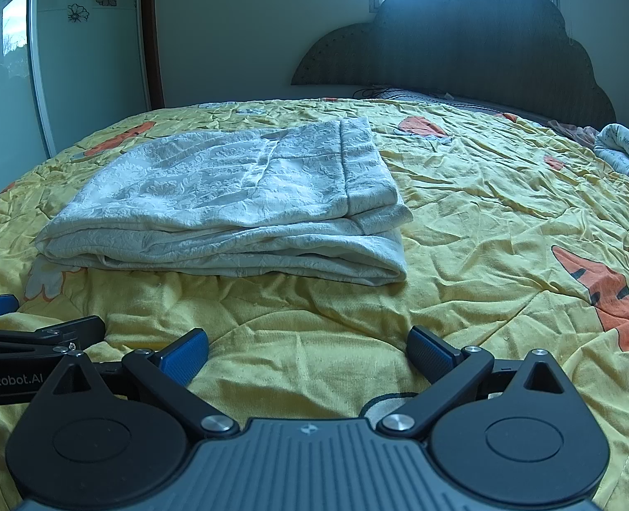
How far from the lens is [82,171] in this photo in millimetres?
361

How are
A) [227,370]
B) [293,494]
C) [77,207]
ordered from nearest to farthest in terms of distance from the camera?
[293,494] < [227,370] < [77,207]

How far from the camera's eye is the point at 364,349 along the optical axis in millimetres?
139

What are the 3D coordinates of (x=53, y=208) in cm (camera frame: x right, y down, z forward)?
(-30.2, -5.7, 25.8)

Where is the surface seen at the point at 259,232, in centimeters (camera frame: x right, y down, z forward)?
(-3.2, -1.3, 17.5)

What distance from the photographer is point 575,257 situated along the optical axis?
0.19 meters

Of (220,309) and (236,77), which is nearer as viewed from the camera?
(220,309)

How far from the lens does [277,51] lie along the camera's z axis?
1244 mm

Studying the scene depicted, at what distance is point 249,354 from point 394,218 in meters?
0.12

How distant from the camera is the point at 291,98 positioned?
1380 millimetres

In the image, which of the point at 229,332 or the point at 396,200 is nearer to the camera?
the point at 229,332

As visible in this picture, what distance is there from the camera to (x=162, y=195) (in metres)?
0.23

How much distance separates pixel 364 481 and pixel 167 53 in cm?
180.8

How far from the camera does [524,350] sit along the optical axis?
126mm

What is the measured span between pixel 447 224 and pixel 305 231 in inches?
4.71

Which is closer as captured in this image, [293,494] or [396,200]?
[293,494]

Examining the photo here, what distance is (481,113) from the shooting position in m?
0.72

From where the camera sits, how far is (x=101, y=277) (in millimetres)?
172

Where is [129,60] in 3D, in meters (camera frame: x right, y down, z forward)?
(-0.901, -0.966, 1.089)

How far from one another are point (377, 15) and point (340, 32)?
7.80 inches

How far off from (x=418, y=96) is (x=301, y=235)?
46.75 inches

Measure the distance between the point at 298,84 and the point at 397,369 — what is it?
1488mm

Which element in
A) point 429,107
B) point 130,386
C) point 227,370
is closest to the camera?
point 130,386
